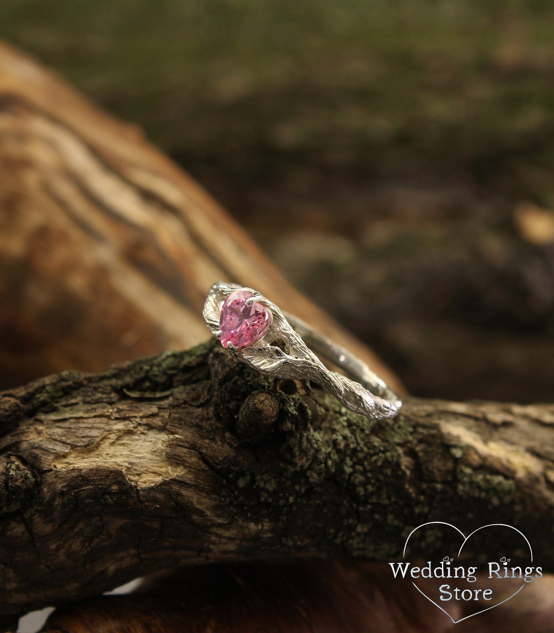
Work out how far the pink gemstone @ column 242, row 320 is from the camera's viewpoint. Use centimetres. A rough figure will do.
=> approximately 8 centimeters
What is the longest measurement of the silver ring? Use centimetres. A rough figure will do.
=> approximately 2 centimeters
